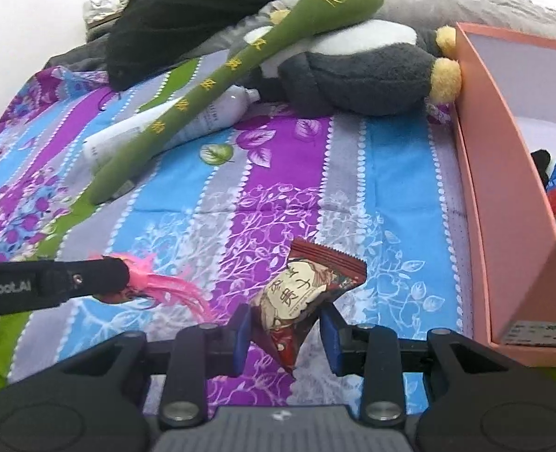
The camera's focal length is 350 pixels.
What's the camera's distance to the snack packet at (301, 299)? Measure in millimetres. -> roughly 135 mm
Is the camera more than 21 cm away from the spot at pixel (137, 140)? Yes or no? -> yes
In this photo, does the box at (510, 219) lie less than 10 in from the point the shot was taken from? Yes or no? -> yes
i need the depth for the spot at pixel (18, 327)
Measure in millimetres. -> roughly 257 mm
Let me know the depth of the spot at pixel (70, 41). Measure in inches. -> roughly 55.6 in
